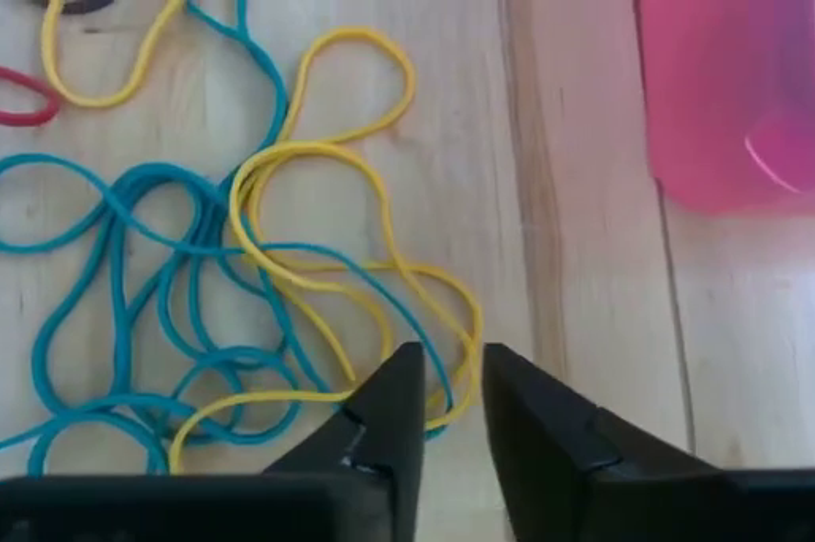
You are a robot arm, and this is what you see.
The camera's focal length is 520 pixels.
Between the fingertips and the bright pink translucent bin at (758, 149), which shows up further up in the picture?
the bright pink translucent bin at (758, 149)
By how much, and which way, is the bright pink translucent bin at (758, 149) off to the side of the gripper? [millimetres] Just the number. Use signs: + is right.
62
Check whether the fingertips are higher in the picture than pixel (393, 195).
no
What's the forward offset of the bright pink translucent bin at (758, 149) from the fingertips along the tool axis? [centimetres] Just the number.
1.6
